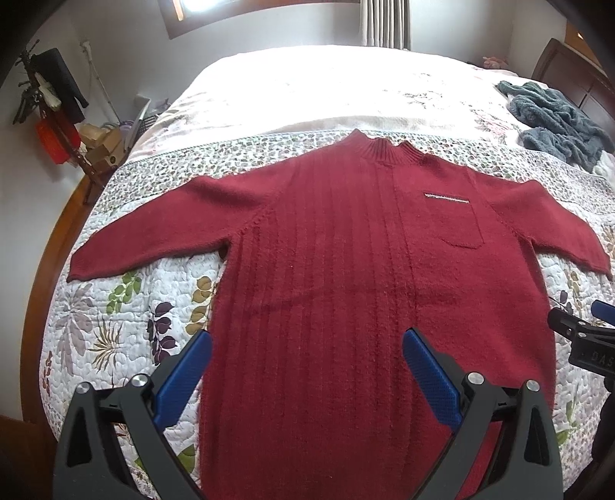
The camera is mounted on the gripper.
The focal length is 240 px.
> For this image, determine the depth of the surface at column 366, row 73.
Maybe 0.615 metres.
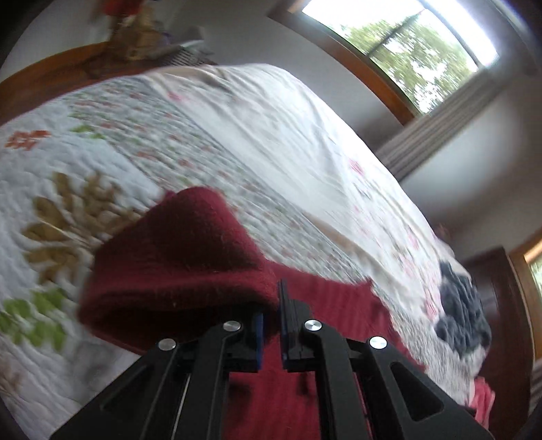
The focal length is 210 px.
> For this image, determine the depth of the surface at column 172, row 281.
Maybe 0.092 metres.
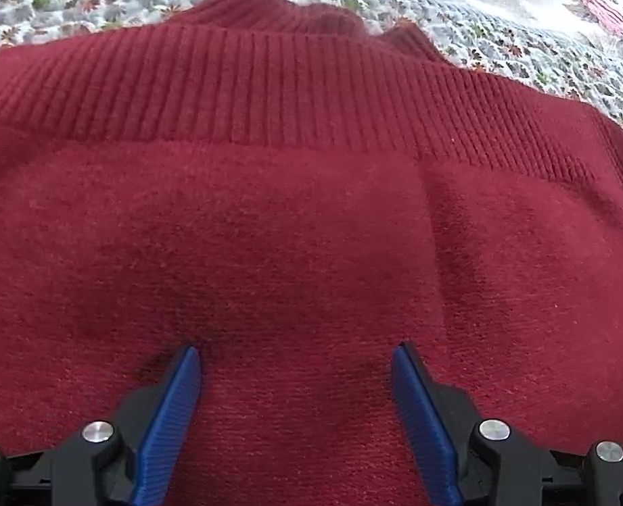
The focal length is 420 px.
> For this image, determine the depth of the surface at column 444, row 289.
Maybe 0.142 metres.
